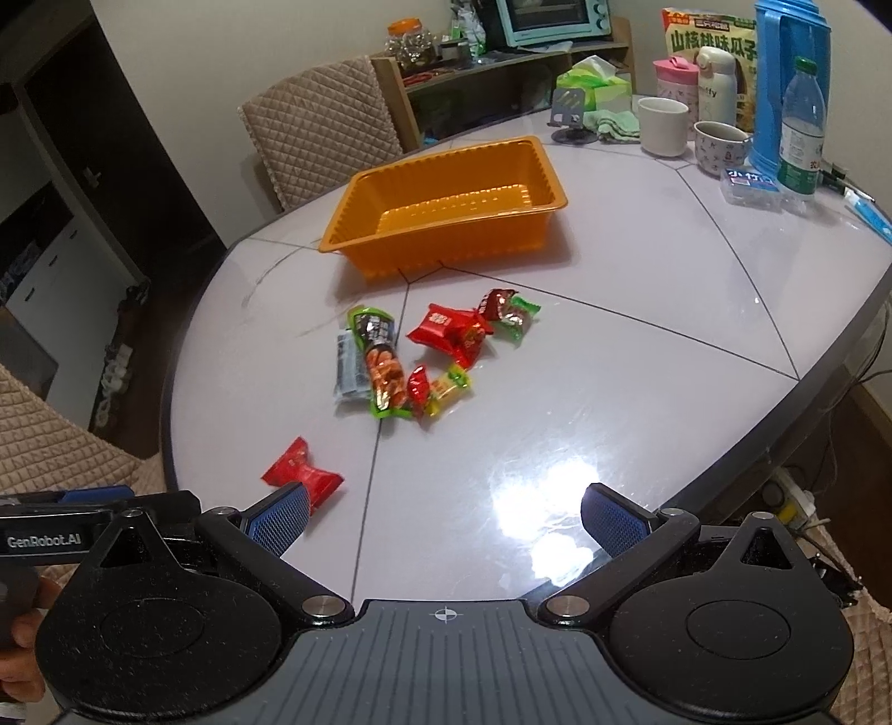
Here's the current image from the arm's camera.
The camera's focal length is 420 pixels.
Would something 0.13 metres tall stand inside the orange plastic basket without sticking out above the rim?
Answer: no
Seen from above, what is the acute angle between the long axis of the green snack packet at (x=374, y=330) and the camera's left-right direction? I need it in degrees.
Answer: 78 deg
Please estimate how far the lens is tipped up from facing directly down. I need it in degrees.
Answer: 42 deg
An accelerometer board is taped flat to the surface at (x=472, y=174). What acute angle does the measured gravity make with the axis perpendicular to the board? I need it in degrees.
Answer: 76 deg
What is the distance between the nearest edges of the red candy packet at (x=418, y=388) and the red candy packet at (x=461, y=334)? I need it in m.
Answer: 0.03 metres
